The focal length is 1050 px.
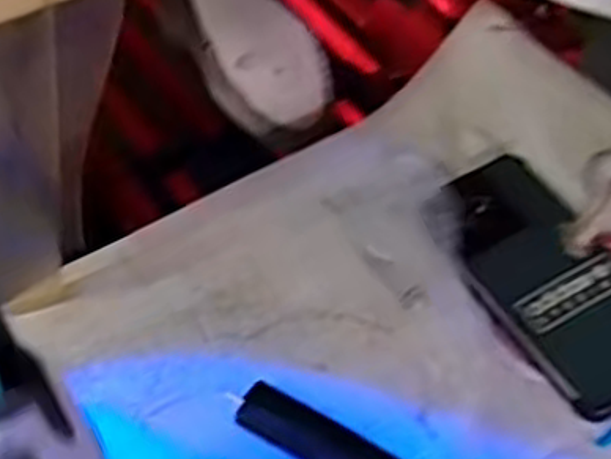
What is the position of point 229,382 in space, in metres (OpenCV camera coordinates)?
(-0.042, 0.084, 0.574)

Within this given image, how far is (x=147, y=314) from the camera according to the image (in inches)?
23.73

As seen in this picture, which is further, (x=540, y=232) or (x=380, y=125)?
(x=380, y=125)

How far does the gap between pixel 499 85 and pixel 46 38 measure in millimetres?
316

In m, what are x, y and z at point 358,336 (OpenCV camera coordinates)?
(0.029, 0.061, 0.610)

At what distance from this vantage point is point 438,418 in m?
0.568

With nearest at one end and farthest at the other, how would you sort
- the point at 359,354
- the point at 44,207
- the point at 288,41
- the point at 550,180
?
the point at 44,207 → the point at 359,354 → the point at 550,180 → the point at 288,41

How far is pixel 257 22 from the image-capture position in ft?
2.452

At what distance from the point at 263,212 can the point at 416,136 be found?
0.363 feet

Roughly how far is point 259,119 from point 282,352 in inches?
7.90

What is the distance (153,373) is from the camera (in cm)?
57.7

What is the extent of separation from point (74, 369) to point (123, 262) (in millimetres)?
79

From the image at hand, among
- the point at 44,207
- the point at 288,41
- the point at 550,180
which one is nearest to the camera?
the point at 44,207

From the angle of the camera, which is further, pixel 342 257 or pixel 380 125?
pixel 380 125

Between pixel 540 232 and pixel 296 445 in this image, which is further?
pixel 540 232

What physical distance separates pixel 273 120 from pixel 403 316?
7.77 inches

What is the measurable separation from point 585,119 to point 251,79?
0.714 feet

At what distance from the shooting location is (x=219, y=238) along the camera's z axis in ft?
2.101

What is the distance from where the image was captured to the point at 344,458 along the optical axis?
21.41 inches

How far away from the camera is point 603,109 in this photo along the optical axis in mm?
661

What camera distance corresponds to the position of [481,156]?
2.264 ft

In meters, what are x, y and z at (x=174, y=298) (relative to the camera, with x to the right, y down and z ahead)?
(-0.077, 0.041, 0.613)

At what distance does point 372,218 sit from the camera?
651 millimetres
